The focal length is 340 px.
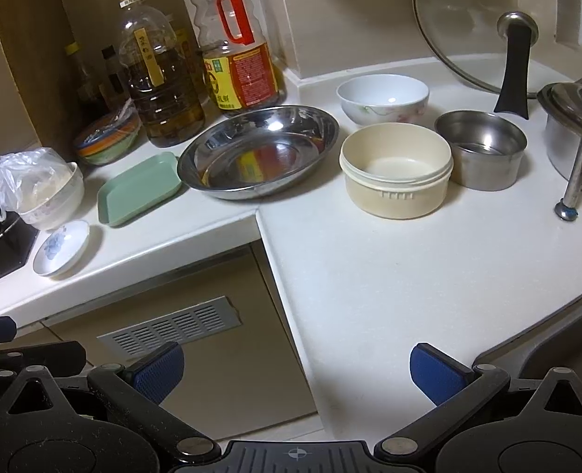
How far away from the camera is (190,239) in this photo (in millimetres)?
388

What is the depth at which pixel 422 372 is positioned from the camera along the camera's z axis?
4.56 inches

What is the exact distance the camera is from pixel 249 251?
448 millimetres

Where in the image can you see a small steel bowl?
[482, 147]

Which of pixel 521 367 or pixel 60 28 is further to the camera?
pixel 60 28

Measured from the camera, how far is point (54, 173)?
1.453ft

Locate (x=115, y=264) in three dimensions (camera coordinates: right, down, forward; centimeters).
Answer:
(-20.8, 3.1, 38.2)

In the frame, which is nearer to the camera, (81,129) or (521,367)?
(521,367)

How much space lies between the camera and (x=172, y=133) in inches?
22.30

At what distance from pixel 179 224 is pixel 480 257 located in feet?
1.082

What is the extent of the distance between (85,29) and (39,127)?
350 millimetres

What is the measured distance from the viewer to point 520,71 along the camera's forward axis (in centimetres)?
39.6

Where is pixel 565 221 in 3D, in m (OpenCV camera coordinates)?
(0.293, -0.022, 0.291)

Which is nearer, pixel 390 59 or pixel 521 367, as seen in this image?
pixel 521 367

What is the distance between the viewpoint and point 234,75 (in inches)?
20.91

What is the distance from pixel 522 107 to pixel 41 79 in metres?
0.827

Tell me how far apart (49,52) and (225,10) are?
38.6 cm

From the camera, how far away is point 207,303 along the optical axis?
0.491 meters
